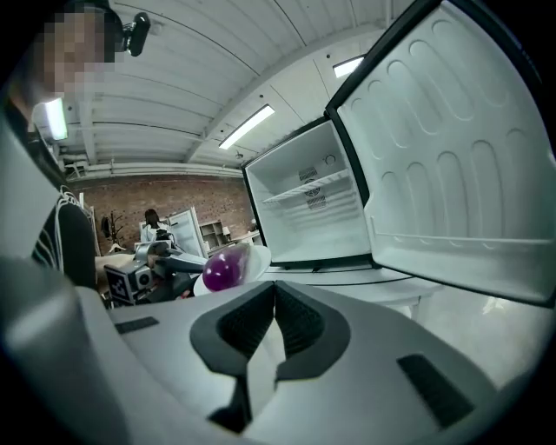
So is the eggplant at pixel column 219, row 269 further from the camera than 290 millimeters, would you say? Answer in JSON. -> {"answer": false}
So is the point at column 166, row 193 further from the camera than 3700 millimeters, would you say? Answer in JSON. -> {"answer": false}
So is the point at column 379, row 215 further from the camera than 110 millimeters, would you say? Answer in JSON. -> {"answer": true}
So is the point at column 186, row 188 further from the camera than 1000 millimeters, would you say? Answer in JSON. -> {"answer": true}
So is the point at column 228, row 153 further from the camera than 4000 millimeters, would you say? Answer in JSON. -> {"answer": false}
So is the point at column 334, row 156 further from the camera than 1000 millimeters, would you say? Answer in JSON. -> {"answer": false}
